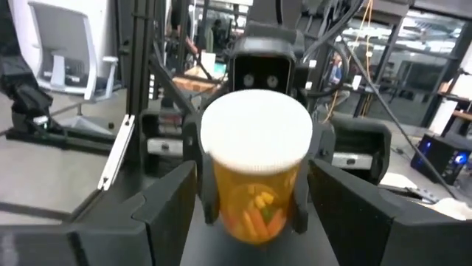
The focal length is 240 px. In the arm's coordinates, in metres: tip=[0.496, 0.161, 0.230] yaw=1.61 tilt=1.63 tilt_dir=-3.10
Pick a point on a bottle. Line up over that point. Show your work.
Bottle: at (257, 174)
Spot straight below the gripper: (257, 173)
Gap right in the picture ≈ -0.005 m
Gap up in the picture ≈ -0.026 m
Picture right, in the arm's axes = (cos(yaw), sin(yaw)) = (cos(1.61), sin(1.61)) = (-0.039, 0.999)
Picture up, in the arm's axes = (-sin(yaw), cos(yaw)) = (-0.999, -0.039)
Move = gap right × picture right + gap up × picture up = -0.005 × (-0.039, 0.999) + (-0.026) × (-0.999, -0.039) = (0.026, -0.004) m
Goal = tip + move = (0.496, 0.161) + (0.026, -0.004) = (0.522, 0.157) m
Length of the move = √(0.026² + (-0.004)²) = 0.026 m
Lined up before moving (within 0.02 m)? 0.026 ≥ 0.02, so no
